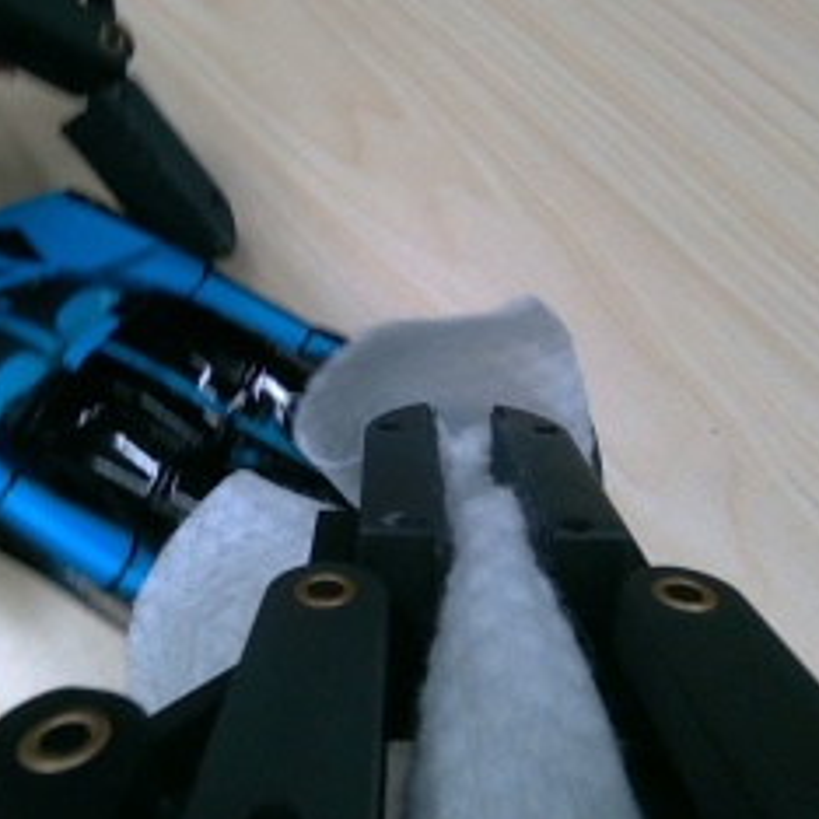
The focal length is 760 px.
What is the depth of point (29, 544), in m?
0.123
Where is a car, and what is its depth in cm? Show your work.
Position in the image: (71, 372)
Opposite edges: (9, 541), (171, 251)
Apparent span = sqrt((171 - 9)^2 + (541 - 251)^2) = 332 px
True span ≈ 6.2 cm
Distance from the camera = focal length * true span / apparent span = 760 * 6.2 / 332 = 14.2 cm
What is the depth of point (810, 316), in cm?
18.8
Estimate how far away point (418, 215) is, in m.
0.195
